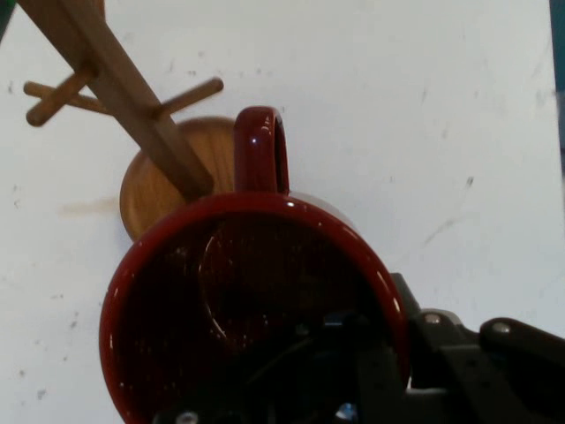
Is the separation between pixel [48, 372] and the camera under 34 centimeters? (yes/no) No
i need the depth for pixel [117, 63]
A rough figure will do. About 30 centimeters
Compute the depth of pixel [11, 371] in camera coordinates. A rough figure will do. About 46 centimeters
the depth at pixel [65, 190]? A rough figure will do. About 53 centimeters
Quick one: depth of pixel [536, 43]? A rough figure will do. About 49 centimeters
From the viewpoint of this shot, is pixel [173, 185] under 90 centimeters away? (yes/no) Yes
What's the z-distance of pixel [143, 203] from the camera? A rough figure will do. About 48 centimeters
